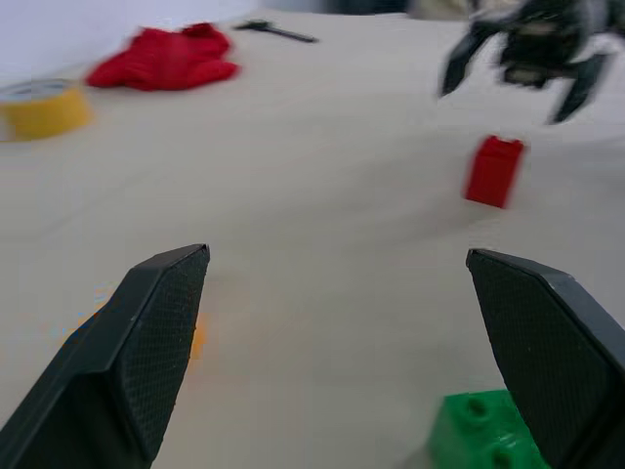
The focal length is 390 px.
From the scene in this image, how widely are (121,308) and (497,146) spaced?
27.3 centimetres

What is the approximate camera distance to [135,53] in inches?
21.17

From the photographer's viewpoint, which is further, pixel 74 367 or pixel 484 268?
pixel 484 268

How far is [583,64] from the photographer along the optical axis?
0.271 metres

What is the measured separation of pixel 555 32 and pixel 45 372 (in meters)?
0.343

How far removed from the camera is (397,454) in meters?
0.145

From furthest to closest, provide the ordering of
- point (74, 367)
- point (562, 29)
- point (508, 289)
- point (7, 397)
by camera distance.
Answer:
1. point (562, 29)
2. point (7, 397)
3. point (508, 289)
4. point (74, 367)

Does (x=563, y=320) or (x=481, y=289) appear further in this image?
(x=481, y=289)

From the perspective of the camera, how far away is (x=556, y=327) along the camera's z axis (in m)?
0.067

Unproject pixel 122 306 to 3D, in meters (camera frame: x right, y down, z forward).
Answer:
(-0.032, 0.012, 0.065)

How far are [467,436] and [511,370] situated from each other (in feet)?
0.190

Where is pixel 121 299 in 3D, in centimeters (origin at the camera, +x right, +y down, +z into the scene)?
(-3.3, 1.1, 6.7)

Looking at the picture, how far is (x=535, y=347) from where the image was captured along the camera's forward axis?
0.238ft

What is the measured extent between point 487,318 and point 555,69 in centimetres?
27.4

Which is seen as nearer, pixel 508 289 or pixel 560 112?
pixel 508 289

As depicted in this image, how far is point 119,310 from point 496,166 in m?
0.268

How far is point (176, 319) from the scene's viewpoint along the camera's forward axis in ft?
0.253

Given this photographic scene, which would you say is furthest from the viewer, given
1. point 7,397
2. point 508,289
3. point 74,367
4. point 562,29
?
point 562,29

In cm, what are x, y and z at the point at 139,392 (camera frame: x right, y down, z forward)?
(-2.8, 2.5, 6.2)

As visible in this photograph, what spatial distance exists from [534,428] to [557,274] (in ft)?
0.098

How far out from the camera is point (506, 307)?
0.271 feet

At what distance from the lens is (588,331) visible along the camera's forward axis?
62 mm

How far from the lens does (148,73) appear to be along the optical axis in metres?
0.532
